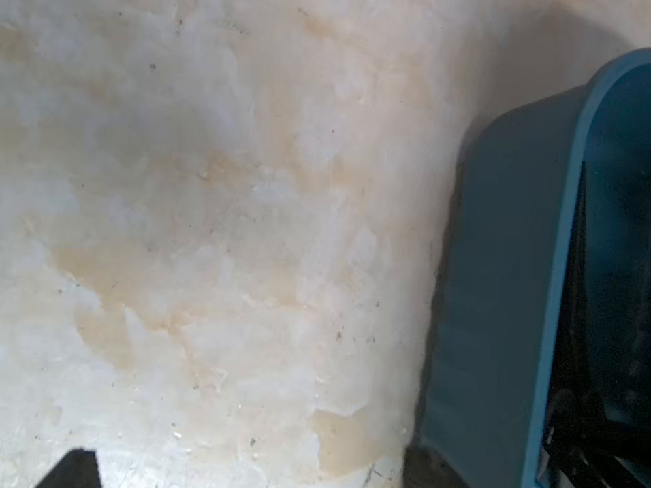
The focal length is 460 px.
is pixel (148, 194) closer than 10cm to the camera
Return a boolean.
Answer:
False
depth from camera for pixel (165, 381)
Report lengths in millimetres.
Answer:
Around 171mm
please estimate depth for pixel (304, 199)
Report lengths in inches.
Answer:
Around 7.6in
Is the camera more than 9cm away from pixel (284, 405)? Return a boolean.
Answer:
True
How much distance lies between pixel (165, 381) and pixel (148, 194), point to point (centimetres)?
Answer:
Around 6.7cm
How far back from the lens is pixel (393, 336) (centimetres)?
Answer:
Around 21.8cm
